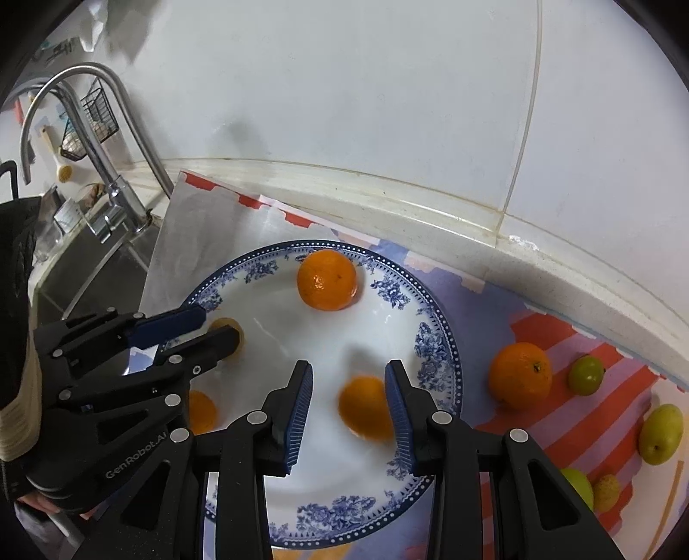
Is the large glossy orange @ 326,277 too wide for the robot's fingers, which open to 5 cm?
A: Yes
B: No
B
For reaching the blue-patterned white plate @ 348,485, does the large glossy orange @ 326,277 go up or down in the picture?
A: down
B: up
A
